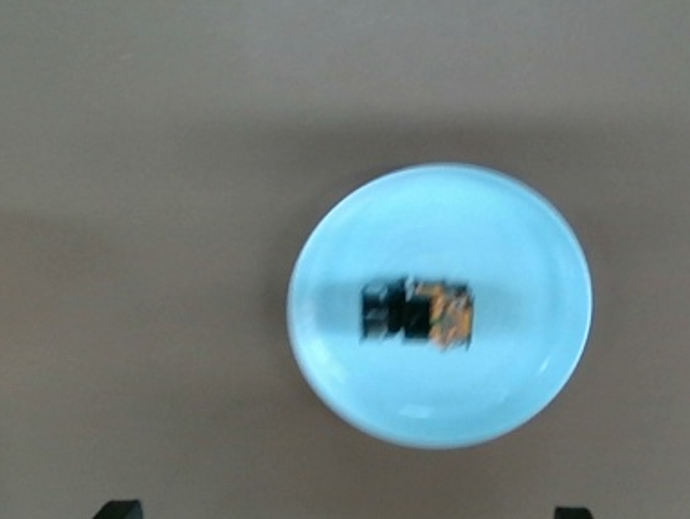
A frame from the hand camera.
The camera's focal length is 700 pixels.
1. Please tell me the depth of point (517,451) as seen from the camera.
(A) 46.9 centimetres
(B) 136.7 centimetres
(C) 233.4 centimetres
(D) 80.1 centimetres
A
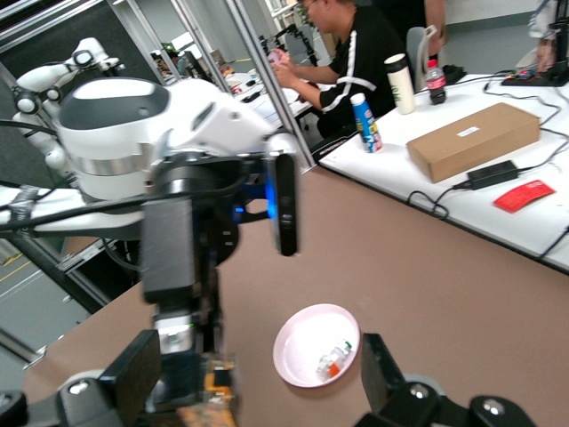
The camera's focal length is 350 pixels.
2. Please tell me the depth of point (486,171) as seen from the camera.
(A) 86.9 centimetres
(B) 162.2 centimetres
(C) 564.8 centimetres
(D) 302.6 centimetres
A
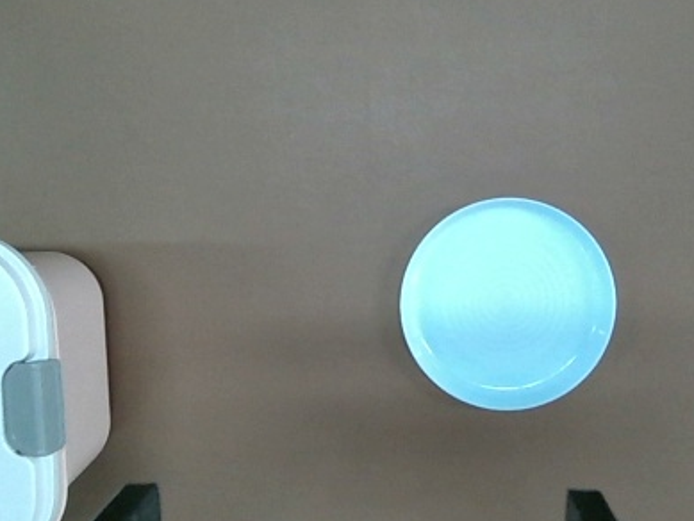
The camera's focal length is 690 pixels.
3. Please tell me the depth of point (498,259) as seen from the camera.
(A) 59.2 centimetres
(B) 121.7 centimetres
A
